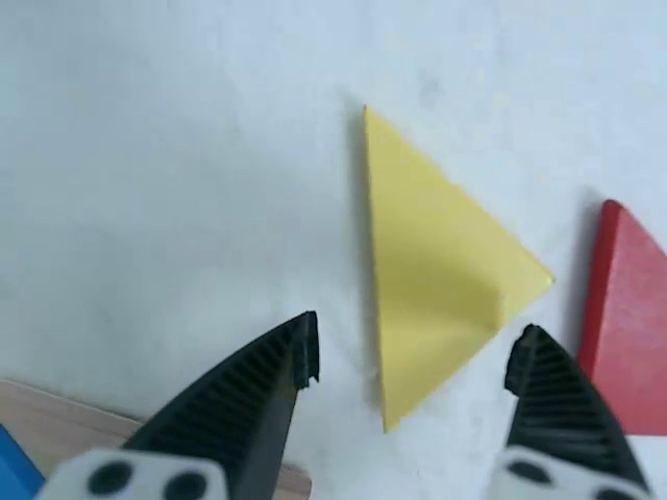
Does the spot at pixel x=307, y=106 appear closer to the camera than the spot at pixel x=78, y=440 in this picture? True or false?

true

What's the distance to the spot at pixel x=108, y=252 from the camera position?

about 149 mm

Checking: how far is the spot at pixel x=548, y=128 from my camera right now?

about 122 mm

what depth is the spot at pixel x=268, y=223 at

about 140 mm

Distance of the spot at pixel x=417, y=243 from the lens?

about 132 mm

